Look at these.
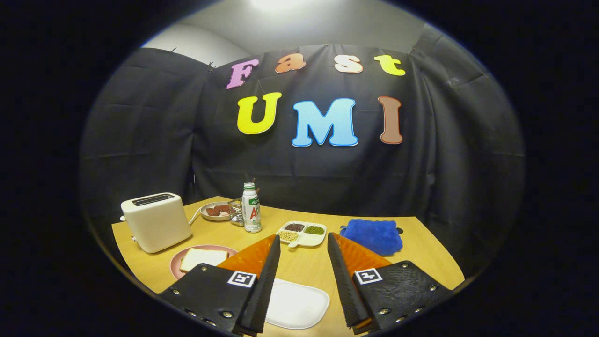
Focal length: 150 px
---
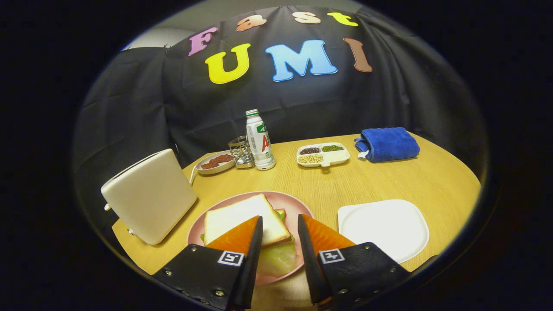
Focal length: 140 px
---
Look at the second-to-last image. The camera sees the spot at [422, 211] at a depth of 67.4 centimetres.
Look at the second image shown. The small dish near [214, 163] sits 55.2 centimetres from the camera.
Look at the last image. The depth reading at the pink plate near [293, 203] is 22.8 centimetres.
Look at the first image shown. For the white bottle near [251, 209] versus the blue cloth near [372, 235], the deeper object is the white bottle.
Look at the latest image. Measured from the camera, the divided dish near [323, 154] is 41.8 centimetres away.
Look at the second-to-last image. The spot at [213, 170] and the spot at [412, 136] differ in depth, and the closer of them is the spot at [412, 136].
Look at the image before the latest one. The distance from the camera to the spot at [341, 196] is 78.1 centimetres.
